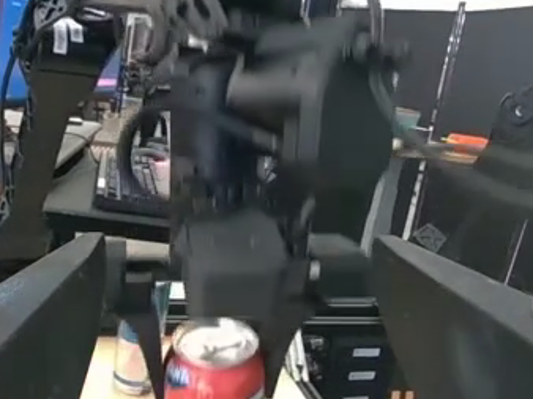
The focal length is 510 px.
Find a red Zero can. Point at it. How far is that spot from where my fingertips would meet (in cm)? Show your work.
Where the fingertips would meet: at (241, 256), depth ≈ 11.0 cm
Red Zero can: at (215, 365), depth ≈ 29.3 cm
Ahead = object depth - fingertip depth = 29.3 - 11.0 = 18.3 cm
Right of the fingertips ≈ 0.2 cm
Down from the fingertips ≈ 9.5 cm
Distance = √(ahead² + right² + down²) = √(18.3² + 0.2² + 9.5²) = 20.6 cm
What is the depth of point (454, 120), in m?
2.797
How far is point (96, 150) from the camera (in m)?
1.448
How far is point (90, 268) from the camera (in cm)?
9.2
